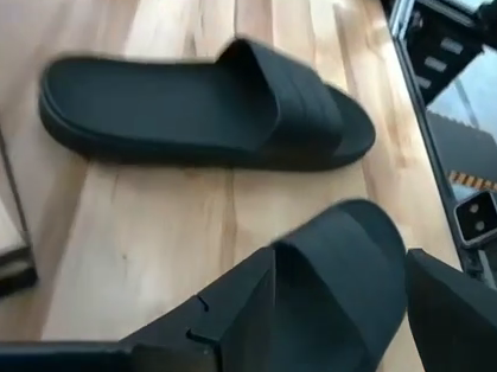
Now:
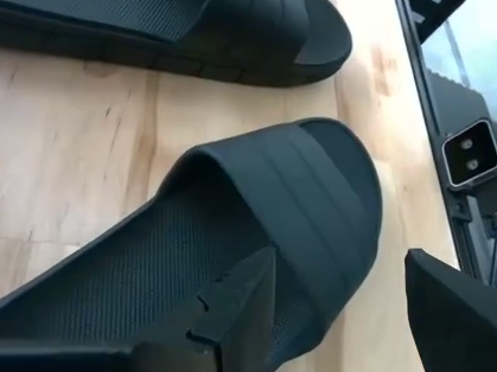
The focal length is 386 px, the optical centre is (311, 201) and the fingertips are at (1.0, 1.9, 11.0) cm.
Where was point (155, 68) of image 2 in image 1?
[231, 165]
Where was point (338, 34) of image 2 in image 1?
[365, 129]
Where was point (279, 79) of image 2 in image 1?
[321, 167]
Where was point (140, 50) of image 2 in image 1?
[227, 158]
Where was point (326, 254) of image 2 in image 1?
[370, 305]
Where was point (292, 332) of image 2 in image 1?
[347, 371]
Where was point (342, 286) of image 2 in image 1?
[384, 331]
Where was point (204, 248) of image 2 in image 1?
[284, 307]
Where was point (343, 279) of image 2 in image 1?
[384, 325]
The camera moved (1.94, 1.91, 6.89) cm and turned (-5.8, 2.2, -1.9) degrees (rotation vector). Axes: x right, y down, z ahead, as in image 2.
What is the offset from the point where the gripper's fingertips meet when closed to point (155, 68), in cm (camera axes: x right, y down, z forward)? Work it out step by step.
Match in image 1: (231, 165)
Lens distortion: small
Without the rotation = (231, 165) rotated by (5.8, -2.2, 1.9) degrees = (216, 122)
Disparity in x = 216 - 155 = 61 px
Pixels from centre = 216 - 311 = -95 px
Depth = (focal length * move right - pixels from centre * move ahead) / disparity = (386 * 1.94 - (-95) * 6.89) / 61 = (748.84 - (-654.55)) / 61 = 1403.39 / 61 = 23.0 cm
Right of the camera = (x - centre x) * depth / focal length = (155 - 311) * 23.0 / 386 = -9.3 cm
Down from the camera = (y - centre y) * depth / focal length = (68 - 201) * 23.0 / 386 = -7.9 cm
Offset = (right, down, depth) - fingertips = (-9.3, -7.9, 23.0) - (1.0, 1.9, 11.0) = (-10.3, -9.8, 12.0) cm
Between the fingers? no
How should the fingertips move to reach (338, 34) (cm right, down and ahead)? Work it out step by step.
Match in image 1: (365, 129)
Lens distortion: small
Without the rotation = (365, 129) rotated by (5.8, -2.2, 1.9) degrees = (354, 90)
Disparity in y = 90 - 34 = 56 px
Pixels from centre = 90 - 201 = -111 px
Depth = (focal length * move down - pixels from centre * move ahead) / disparity = (386 * 1.91 - (-111) * 6.89) / 56 = (737.26 - (-764.79)) / 56 = 1502.05 / 56 = 26.8 cm
Right of the camera = (x - centre x) * depth / focal length = (338 - 311) * 26.8 / 386 = 1.9 cm
Down from the camera = (y - centre y) * depth / focal length = (34 - 201) * 26.8 / 386 = -11.6 cm
Offset = (right, down, depth) - fingertips = (1.9, -11.6, 26.8) - (1.0, 1.9, 11.0) = (0.9, -13.5, 15.8) cm
Between the fingers? no
